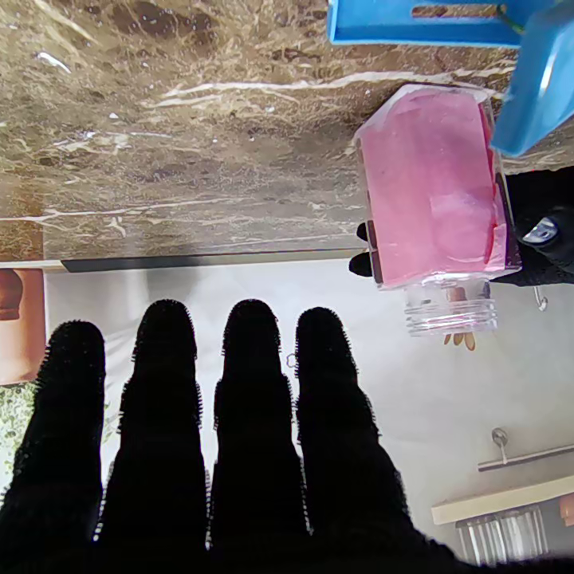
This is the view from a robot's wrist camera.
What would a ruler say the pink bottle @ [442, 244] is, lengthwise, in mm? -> 134 millimeters
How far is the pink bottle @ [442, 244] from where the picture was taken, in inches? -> 8.9 inches
